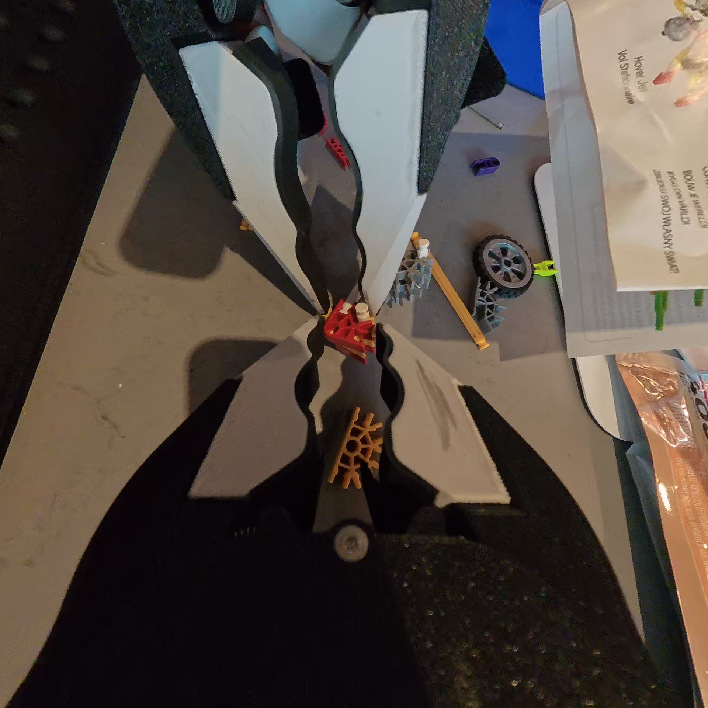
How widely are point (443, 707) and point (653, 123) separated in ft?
0.45

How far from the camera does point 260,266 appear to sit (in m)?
0.17

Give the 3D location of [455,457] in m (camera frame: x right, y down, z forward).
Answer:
(0.024, 0.025, 0.071)

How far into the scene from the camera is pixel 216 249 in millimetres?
163

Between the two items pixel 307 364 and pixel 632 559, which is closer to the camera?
pixel 307 364

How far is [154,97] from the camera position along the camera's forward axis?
18.0 centimetres

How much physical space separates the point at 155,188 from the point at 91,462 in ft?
0.47

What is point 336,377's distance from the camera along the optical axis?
0.16 m

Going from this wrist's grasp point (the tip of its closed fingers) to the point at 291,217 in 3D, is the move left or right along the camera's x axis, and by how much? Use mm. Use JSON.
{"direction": "left", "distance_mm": 24}

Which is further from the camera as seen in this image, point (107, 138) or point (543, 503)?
point (107, 138)

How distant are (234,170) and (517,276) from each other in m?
0.19

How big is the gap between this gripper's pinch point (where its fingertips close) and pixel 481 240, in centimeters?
12.8

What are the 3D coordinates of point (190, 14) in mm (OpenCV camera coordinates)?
(-42, -88, 77)

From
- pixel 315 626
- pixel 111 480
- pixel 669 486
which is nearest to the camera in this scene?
pixel 315 626

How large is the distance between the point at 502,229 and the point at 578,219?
7.3 centimetres

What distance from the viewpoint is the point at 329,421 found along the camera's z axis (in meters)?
0.15

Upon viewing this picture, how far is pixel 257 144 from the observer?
0.10m

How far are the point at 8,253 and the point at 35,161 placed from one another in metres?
0.05

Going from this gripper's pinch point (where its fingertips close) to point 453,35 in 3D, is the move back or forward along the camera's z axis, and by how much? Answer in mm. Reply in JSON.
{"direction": "back", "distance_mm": 81}

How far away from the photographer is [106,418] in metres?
0.13

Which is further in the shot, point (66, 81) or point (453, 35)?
point (66, 81)

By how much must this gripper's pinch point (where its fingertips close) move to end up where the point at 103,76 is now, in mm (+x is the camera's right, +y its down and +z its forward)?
(-133, -132, 5)

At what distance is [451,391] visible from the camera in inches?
3.59

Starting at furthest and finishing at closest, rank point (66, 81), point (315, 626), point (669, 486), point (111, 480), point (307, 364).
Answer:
point (669, 486), point (66, 81), point (111, 480), point (307, 364), point (315, 626)

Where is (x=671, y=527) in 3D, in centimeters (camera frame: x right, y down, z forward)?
(17.3, 9.4, 16.1)

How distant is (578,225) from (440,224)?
3.23 inches

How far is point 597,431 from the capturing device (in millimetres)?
191
